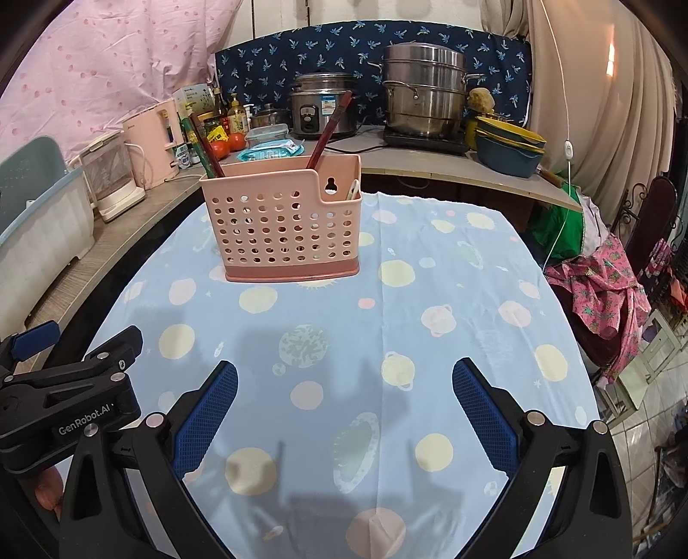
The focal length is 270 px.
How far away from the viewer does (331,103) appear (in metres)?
0.75

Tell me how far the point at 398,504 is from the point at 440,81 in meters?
0.92

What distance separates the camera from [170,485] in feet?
0.13

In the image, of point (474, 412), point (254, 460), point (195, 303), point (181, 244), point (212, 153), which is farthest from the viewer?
point (181, 244)

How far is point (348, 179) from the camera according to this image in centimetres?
31.7

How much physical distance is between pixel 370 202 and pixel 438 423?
41.4cm

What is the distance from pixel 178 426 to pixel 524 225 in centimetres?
96.4

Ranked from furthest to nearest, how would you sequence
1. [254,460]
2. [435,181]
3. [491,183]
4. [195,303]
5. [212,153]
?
[435,181], [491,183], [195,303], [212,153], [254,460]

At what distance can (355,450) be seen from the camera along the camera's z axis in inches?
7.58

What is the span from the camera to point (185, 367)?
24.4cm

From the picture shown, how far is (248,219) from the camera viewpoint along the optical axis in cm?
28.6

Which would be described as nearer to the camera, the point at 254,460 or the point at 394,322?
the point at 254,460

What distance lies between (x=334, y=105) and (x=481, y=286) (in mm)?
786

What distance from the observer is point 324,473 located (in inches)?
7.02

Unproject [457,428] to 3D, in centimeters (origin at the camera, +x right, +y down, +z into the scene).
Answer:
(10.0, 12.4, 20.0)

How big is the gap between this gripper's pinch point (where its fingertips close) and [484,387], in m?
0.07

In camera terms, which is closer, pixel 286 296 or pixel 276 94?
pixel 286 296

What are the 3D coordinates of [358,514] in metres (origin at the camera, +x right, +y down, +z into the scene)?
(0.010, 0.175, 0.152)

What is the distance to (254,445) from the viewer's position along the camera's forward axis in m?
0.19

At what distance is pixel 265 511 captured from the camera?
0.15 m

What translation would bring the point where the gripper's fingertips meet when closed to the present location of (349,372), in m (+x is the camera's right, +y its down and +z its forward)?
(0.003, 0.043, 0.118)

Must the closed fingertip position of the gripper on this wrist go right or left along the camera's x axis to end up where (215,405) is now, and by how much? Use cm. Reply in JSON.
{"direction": "left", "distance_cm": 4.8}

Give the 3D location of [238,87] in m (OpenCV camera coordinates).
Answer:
(-0.523, -0.983, 0.944)

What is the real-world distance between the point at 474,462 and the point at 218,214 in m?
0.36

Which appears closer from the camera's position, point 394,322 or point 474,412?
point 474,412

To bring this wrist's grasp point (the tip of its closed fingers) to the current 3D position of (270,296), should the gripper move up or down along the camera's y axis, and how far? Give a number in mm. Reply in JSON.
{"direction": "up", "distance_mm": 28}

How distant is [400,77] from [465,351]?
0.79 meters
